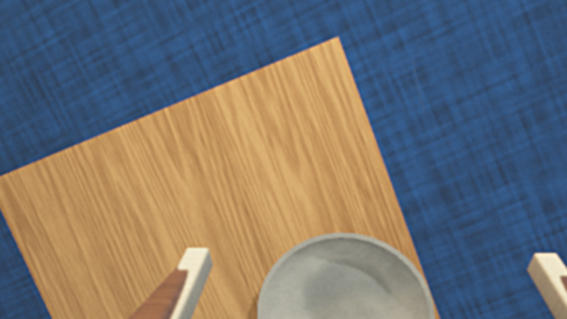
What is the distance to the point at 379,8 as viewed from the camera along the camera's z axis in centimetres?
22.0

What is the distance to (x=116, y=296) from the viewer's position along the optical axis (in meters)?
0.280

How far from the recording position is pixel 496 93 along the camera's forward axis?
206 millimetres

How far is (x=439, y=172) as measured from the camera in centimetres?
21.8

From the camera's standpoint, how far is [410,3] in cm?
21.5

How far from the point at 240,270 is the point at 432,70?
0.637ft

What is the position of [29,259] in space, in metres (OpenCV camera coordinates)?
(-0.191, 0.078, 0.294)

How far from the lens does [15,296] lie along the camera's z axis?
0.301m

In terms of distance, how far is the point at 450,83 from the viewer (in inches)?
8.38

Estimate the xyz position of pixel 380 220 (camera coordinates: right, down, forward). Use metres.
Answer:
(0.069, 0.042, 0.229)

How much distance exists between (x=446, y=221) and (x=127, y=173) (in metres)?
0.230

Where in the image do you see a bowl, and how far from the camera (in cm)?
[345,316], 23.6 cm

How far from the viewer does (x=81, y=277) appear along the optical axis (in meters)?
0.286
